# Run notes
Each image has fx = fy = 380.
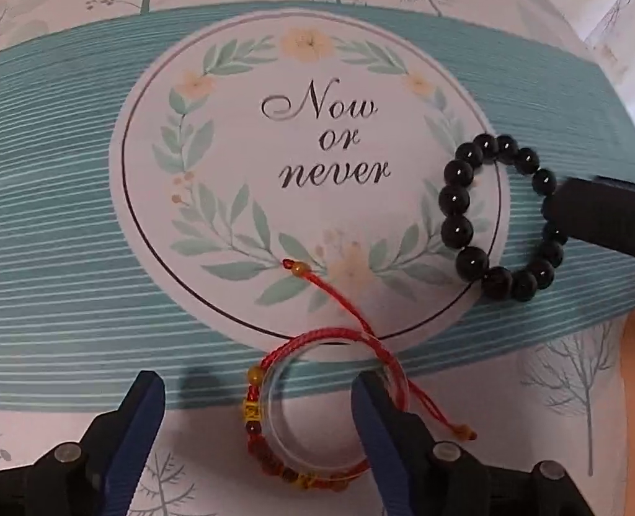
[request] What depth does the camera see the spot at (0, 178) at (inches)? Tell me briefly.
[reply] Maybe 5.5 inches.
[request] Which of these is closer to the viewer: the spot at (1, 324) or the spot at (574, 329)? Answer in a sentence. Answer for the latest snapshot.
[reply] I'd say the spot at (1, 324).
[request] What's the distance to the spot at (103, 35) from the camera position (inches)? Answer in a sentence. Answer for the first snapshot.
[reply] It's about 7.0 inches away.
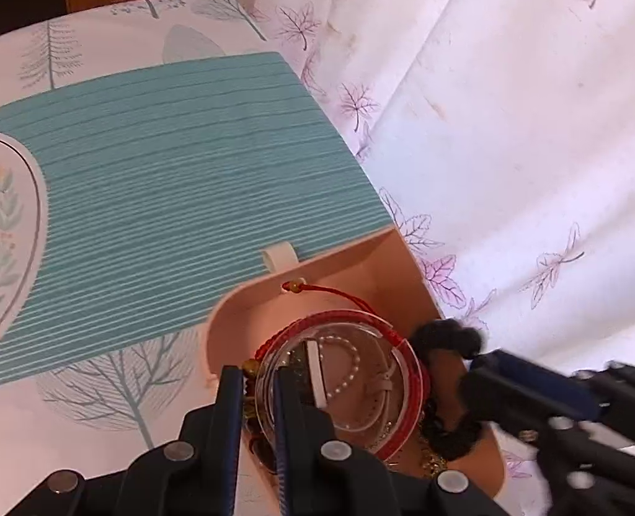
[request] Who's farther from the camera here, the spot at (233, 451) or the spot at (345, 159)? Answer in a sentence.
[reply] That would be the spot at (345, 159).
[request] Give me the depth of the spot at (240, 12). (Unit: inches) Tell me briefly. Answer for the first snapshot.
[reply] Somewhere near 7.9 inches.
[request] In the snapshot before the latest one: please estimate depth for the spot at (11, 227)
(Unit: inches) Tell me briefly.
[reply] About 5.3 inches.
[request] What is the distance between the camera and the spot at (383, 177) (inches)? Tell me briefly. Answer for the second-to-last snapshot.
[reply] Estimated at 6.9 inches.
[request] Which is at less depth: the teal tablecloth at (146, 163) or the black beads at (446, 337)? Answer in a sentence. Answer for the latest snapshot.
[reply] The black beads are nearer the lens.
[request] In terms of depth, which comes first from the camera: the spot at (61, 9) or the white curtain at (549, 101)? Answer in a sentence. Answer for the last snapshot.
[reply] It's the white curtain at (549, 101).
